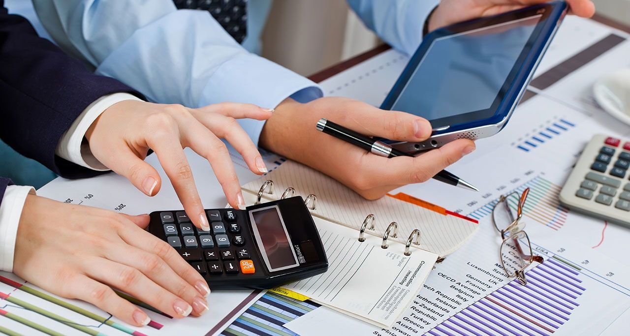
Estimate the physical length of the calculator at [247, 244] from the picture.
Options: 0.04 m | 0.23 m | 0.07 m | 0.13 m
0.13 m
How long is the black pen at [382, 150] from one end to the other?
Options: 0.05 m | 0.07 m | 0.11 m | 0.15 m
0.15 m
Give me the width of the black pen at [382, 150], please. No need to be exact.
0.01 m
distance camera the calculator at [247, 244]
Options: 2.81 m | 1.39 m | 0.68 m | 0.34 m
0.68 m
